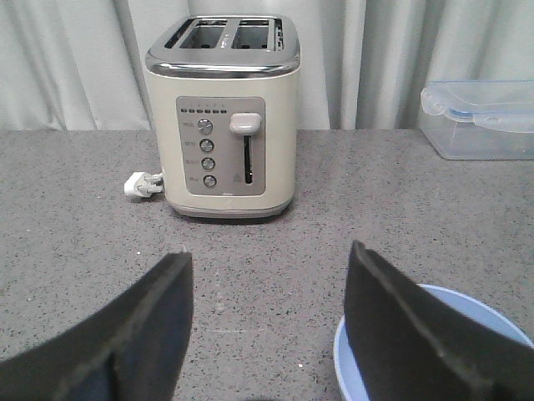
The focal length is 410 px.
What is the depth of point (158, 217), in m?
0.48
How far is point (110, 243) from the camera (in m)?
0.44
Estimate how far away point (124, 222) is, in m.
0.47
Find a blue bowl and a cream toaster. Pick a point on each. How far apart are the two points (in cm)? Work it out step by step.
Blue bowl: at (344, 372), depth ~ 27.0 cm
Cream toaster: at (223, 74), depth ~ 36.5 cm
Offset in the image plane ~ 23.7 cm
Depth offset = 36.5 - 27.0 = 9.5 cm
Total distance = sqrt(offset in the image plane**2 + depth offset**2) = sqrt(23.7**2 + 9.5**2) = 25.5 cm
